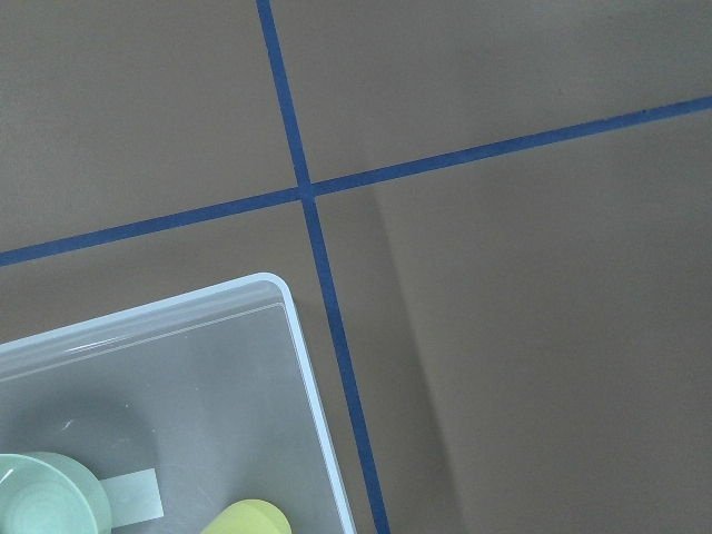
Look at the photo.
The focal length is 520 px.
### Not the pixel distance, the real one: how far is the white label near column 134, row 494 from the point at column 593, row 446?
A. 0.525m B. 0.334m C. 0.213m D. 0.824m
B

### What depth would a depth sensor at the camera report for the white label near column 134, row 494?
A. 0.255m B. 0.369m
B

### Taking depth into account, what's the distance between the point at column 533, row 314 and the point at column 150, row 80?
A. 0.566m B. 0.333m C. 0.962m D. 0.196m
B

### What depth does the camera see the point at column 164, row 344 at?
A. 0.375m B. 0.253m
A

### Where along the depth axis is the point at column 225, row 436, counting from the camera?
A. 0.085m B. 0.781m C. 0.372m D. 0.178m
C

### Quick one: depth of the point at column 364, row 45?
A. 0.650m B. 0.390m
B

